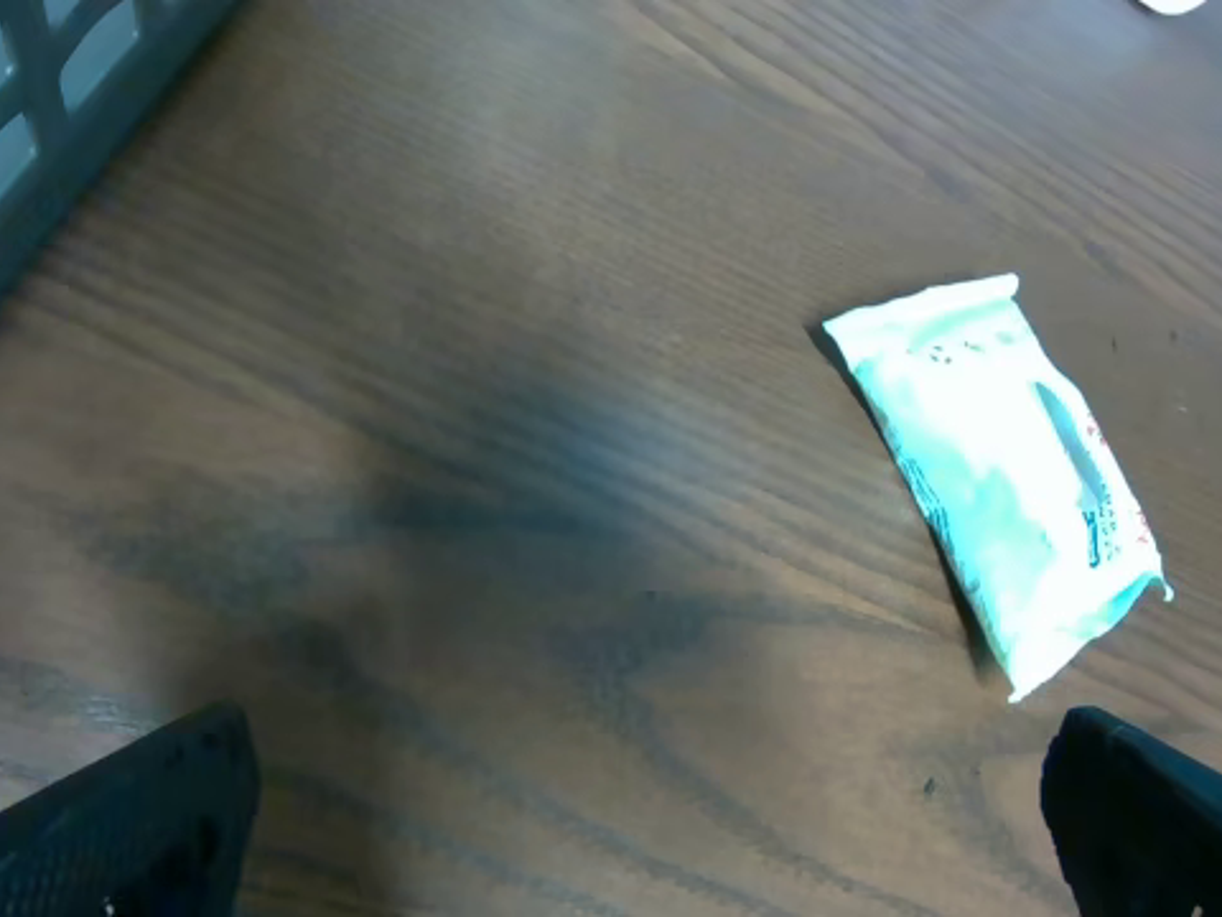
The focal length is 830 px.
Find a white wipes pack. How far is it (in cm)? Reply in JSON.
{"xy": [999, 447], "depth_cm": 24.5}
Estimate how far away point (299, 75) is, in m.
0.223
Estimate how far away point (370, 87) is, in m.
0.231
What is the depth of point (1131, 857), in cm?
8.1
